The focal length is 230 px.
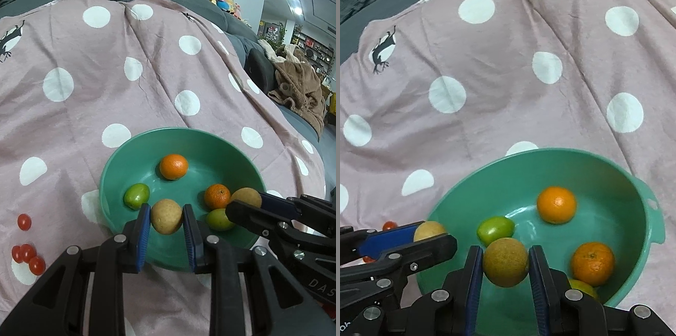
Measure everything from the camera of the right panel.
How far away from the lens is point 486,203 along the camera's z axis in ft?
0.894

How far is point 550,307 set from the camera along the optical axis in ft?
0.223

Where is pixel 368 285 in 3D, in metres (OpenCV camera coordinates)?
(-0.061, 0.050, 0.076)

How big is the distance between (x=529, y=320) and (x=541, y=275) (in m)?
0.122

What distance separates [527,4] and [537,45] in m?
0.104

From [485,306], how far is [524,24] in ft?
1.523

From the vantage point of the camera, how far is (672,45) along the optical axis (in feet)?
0.926

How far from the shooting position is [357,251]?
126 mm

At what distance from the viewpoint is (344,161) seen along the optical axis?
414 millimetres

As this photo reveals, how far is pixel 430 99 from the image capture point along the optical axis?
1.277 ft

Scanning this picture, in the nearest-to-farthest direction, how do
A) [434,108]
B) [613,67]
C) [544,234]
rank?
[544,234] < [613,67] < [434,108]

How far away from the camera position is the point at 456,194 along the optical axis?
9.84 inches

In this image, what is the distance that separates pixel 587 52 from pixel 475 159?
0.291m

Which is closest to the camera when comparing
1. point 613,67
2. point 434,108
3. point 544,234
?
point 544,234

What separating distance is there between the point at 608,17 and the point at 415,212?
19.56 inches

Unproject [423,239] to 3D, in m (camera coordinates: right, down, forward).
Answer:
(-0.053, 0.045, 0.132)

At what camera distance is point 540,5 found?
0.376m

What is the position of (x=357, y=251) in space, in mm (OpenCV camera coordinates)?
(-106, 55, 127)

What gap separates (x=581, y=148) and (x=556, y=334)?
33.9 centimetres

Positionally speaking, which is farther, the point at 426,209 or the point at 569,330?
the point at 426,209

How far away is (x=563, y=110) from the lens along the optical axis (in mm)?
407

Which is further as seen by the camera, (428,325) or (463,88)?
(463,88)

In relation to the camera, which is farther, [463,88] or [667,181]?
[463,88]
